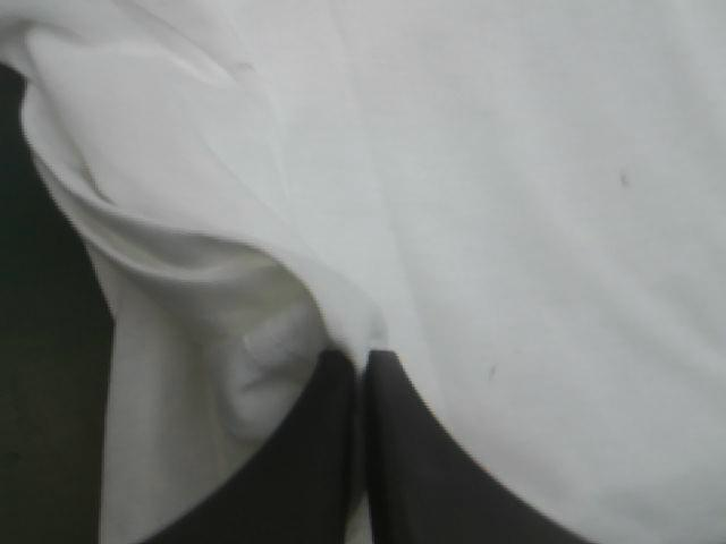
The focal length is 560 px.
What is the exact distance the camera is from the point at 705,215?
187mm

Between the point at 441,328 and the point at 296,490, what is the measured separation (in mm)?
112

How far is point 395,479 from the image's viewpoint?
0.236 ft

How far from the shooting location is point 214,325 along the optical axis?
0.471ft

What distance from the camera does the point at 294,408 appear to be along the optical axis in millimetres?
92

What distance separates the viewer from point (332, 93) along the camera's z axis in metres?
0.17

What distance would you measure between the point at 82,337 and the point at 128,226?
0.05 m

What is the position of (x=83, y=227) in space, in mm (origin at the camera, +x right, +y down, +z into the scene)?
(-72, -4, 147)

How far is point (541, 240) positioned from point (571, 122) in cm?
3.9

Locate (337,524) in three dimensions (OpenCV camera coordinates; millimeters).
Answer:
(-2, 32, 64)

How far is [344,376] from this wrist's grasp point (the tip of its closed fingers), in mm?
20

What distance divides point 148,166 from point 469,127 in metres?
0.10

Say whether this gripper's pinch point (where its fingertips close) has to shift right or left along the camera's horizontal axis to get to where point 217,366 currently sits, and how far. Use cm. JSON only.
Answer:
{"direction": "left", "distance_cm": 3.8}

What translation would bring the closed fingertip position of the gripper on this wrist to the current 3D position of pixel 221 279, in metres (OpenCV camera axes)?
(-0.035, -0.023, 0.017)

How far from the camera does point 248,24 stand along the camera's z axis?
17.0 cm

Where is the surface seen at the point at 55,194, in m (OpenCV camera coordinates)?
(-0.080, -0.013, 0.149)

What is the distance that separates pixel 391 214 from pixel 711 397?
0.12 metres

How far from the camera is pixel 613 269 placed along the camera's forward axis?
0.18 meters

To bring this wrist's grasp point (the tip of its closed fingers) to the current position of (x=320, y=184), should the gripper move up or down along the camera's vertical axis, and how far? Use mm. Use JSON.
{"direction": "up", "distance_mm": 50}

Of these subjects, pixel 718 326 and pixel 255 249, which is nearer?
pixel 255 249

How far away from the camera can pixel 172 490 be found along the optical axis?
0.502 ft

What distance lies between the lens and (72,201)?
5.82 inches

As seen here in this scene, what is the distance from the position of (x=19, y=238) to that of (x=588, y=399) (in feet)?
0.59
